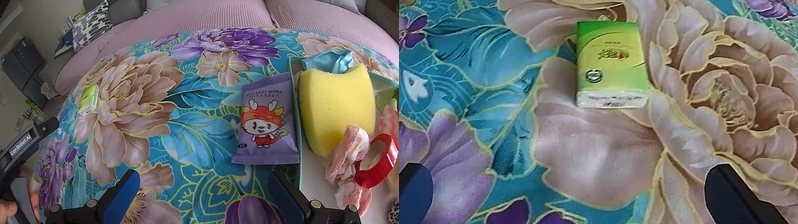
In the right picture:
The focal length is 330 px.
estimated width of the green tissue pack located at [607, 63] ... 0.048 metres
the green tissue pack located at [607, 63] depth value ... 0.220 metres
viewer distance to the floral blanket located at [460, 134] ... 0.208 metres
